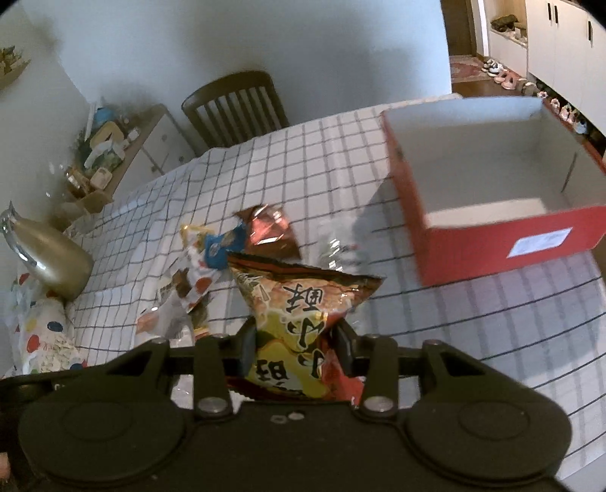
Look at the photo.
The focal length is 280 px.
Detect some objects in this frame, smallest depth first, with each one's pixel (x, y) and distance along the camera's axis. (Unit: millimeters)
red cardboard box: [484, 186], 327 mm
shiny red snack packet: [270, 234], 356 mm
blue snack packet: [217, 248], 393 mm
white drawer cabinet: [160, 148], 993 mm
brown wooden chair: [228, 110], 1081 mm
shoe: [495, 70], 1571 mm
red rug: [463, 68], 1807 mm

